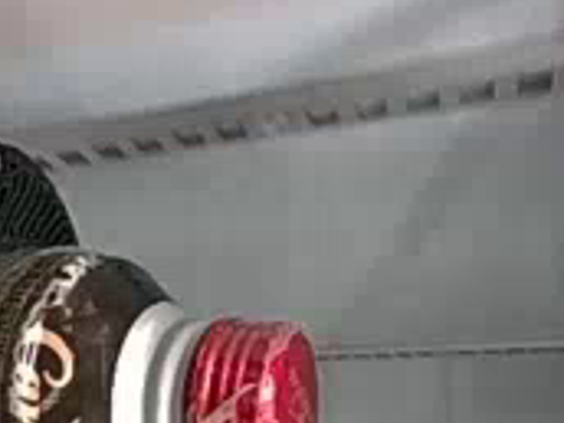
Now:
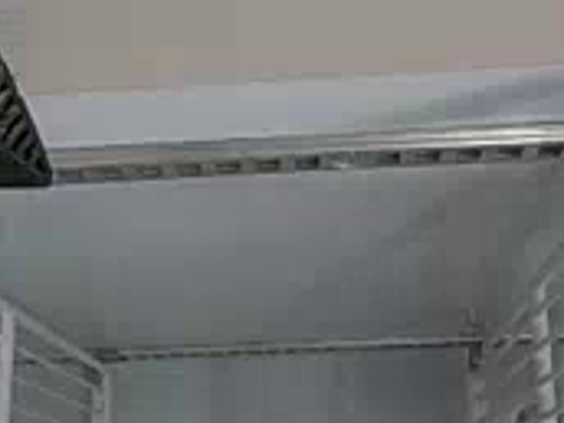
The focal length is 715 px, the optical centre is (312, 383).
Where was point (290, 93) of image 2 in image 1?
[156, 43]
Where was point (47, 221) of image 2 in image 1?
hidden
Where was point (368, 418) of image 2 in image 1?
out of view
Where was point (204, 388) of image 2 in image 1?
hidden
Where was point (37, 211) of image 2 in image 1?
hidden
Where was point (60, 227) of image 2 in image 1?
hidden
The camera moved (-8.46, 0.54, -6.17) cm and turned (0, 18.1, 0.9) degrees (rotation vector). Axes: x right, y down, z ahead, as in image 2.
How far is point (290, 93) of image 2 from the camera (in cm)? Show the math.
Match in image 1: (156, 43)
Lens distortion: small
Without the rotation = (156, 43) rotated by (0, -18.1, -0.9) degrees = (-114, 2)
Disparity in x = -114 - 290 = -404 px
Pixels from centre = -114 - 312 = -426 px
Depth = (focal length * move right - pixels from centre * move ahead) / disparity = (715 * (-8.46) - (-426) * (-6.17)) / (-404) = (-6048.9 - 2628.42) / (-404) = -8677.32 / (-404) = 21.5 cm
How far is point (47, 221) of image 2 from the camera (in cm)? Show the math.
Match in image 1: hidden, so can't triangulate
Depth by eye ≈ 29.1 cm
